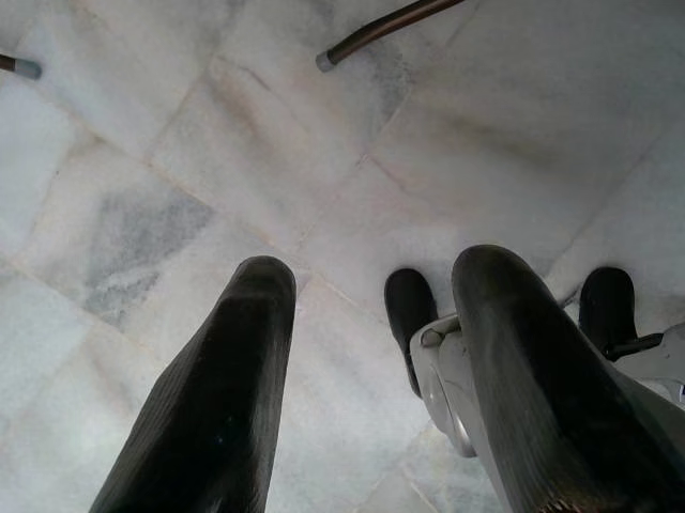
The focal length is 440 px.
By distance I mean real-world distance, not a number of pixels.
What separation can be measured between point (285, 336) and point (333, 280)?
57.5cm

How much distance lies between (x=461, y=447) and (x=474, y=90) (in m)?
0.533

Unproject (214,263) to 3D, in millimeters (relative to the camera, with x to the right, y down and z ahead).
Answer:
(-203, 14, 674)

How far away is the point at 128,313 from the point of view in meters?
0.686

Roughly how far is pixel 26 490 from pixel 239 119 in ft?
2.279

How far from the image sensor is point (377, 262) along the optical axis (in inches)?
25.81

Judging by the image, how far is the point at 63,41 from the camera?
0.691 meters

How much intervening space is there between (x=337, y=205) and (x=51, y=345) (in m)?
0.514

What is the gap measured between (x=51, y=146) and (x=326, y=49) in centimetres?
46.7

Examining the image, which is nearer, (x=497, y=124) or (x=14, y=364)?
(x=497, y=124)

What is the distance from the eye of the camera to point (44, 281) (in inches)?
27.39

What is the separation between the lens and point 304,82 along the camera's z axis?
26.08 inches

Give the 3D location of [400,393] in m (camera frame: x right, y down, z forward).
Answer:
(0.084, 0.211, 0.654)

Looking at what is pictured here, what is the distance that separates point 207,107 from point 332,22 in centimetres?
23.2

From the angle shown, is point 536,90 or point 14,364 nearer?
point 536,90

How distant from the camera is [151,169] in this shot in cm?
68.1

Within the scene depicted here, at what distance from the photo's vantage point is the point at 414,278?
2.073 feet

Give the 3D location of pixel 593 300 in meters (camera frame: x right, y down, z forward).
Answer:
(0.347, 0.065, 0.603)

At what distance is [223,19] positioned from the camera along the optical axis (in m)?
0.671

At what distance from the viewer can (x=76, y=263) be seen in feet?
2.269
